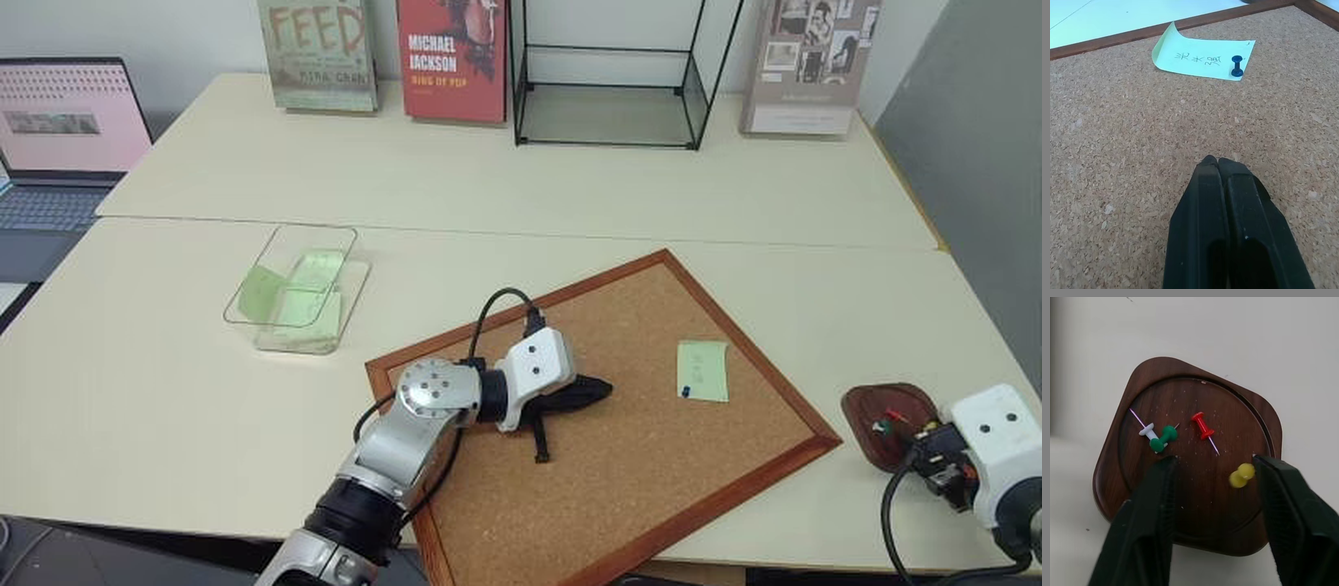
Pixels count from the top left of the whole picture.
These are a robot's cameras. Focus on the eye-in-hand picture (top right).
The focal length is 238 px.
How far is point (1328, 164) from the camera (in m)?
0.107
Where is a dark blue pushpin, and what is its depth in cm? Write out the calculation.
Location: (1237, 67)
Opposite edges: (1237, 55), (1237, 76)
Size in the image = 76 - 55 = 21 px
Real size ≈ 1.4 cm
Distance = focal length × real size / size in the image = 238 × 1.4 / 21 = 15.9 cm
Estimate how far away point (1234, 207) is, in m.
0.065
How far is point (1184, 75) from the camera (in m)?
0.167
